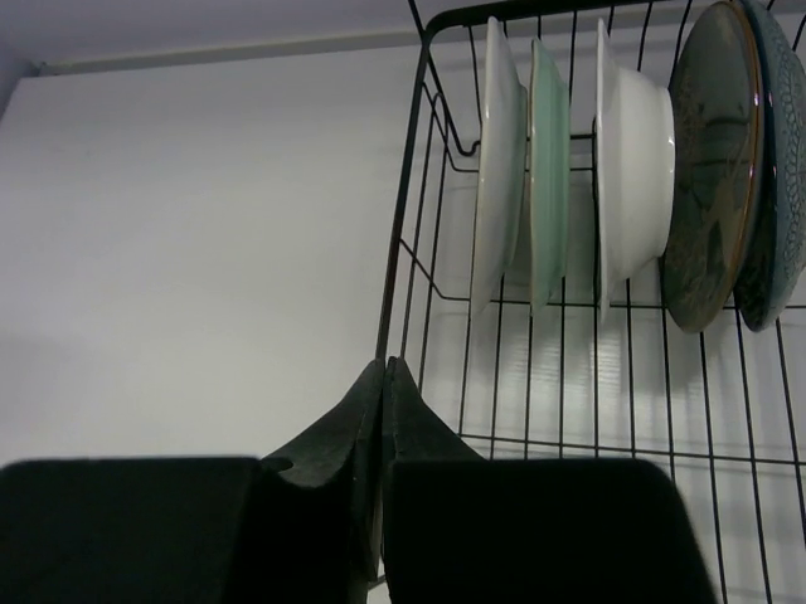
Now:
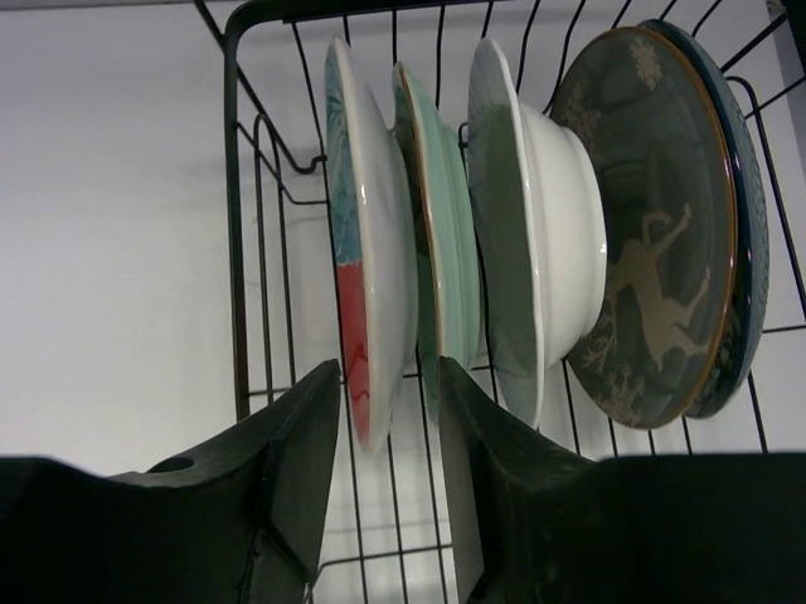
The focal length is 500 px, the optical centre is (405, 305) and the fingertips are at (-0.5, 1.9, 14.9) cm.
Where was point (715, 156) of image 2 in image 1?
[750, 91]
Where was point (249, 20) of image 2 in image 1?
[443, 23]
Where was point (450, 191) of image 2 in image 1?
[551, 119]
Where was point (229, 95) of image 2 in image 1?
[420, 65]
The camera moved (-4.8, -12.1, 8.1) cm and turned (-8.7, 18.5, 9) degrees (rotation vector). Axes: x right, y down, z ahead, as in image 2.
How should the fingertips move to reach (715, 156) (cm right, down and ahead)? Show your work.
Same point in image 1: (750, 91)
Lens distortion: small
Without the rotation = (750, 91) rotated by (8.7, -18.5, -9) degrees = (528, -4)
Disparity in x = 528 - 715 = -187 px
Pixels from centre = 528 - 405 = 123 px
Depth = (focal length * move right - pixels from centre * move ahead) / disparity = (500 * (-4.8) - 123 * 8.1) / (-187) = (-2400 - 996.3) / (-187) = -3396.3 / (-187) = 18.2 cm
Right of the camera ~ 11.5 cm
Down from the camera ~ -5.5 cm
From the fingertips = (right, down, depth) - fingertips = (11.5, -5.5, 18.2) - (-0.5, 1.9, 14.9) = (12.0, -7.4, 3.3) cm
Between the fingers? no
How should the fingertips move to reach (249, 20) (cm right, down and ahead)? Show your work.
Same point in image 1: (443, 23)
Lens distortion: small
Without the rotation = (443, 23) rotated by (8.7, -18.5, -9) degrees = (215, -93)
Disparity in y = -93 - 20 = -113 px
Pixels from centre = -93 - 305 = -398 px
Depth = (focal length * move down - pixels from centre * move ahead) / disparity = (500 * (-12.1) - (-398) * 8.1) / (-113) = (-6050 - (-3223.8)) / (-113) = -2826.2 / (-113) = 25.0 cm
Right of the camera ~ -7.9 cm
Down from the camera ~ -14.5 cm
From the fingertips = (right, down, depth) - fingertips = (-7.9, -14.5, 25.0) - (-0.5, 1.9, 14.9) = (-7.4, -16.4, 10.1) cm
Between the fingers? no
